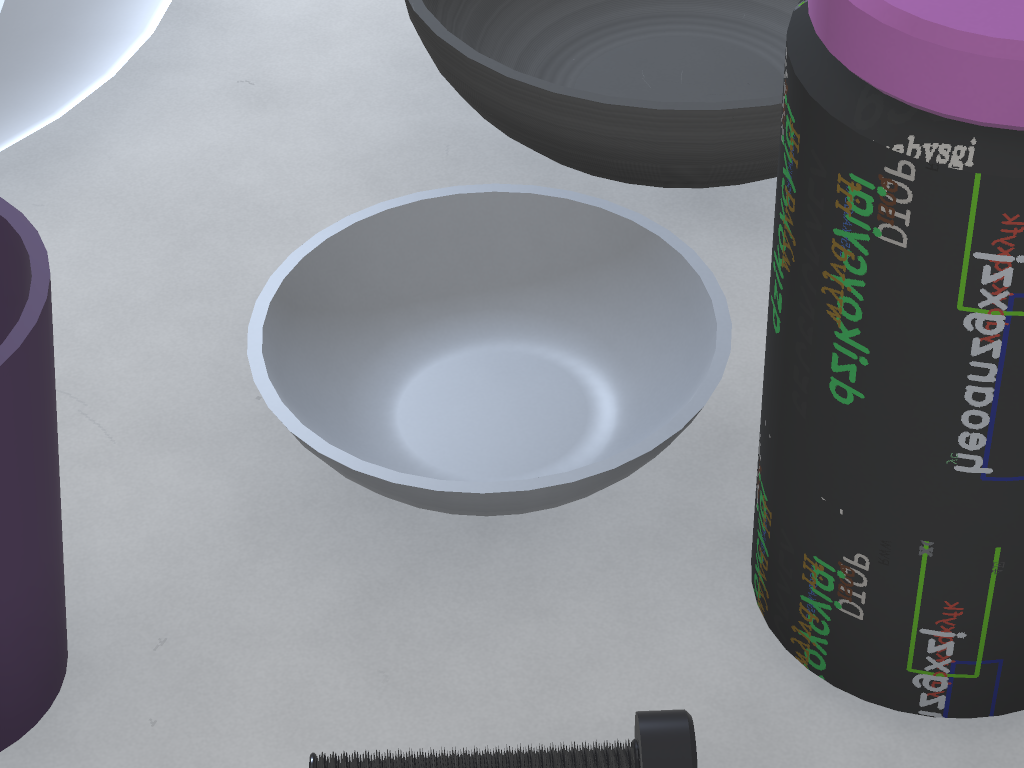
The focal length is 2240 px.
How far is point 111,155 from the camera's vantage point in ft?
1.80

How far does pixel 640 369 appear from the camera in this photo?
472 millimetres

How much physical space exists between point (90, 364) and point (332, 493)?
70 mm

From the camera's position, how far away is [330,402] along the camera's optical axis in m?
0.46

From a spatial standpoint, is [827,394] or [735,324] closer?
[827,394]

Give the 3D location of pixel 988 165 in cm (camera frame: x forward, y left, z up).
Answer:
(32.4, -6.9, 3.2)

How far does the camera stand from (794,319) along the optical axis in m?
0.37

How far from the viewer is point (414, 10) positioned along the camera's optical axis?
1.678 ft

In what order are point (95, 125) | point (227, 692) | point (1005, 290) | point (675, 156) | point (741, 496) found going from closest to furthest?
point (1005, 290), point (227, 692), point (741, 496), point (675, 156), point (95, 125)

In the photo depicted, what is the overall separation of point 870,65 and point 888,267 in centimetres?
3.3

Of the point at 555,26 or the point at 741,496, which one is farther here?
the point at 555,26

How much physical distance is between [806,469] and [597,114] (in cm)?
12.9

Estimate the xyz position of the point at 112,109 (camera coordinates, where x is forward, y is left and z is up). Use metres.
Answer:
(0.565, 0.101, 0.069)

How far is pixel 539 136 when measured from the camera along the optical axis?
50.2 centimetres

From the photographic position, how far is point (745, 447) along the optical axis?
0.47 metres

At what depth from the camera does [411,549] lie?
1.458 ft

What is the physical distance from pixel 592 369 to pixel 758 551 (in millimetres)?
77

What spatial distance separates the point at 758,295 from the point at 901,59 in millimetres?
182

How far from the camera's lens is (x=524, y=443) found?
46.1 cm

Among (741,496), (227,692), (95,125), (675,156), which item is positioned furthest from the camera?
(95,125)

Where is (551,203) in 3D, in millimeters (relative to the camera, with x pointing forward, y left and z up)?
(487, -9, 39)

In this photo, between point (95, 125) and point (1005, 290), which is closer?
point (1005, 290)

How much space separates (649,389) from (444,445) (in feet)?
0.15
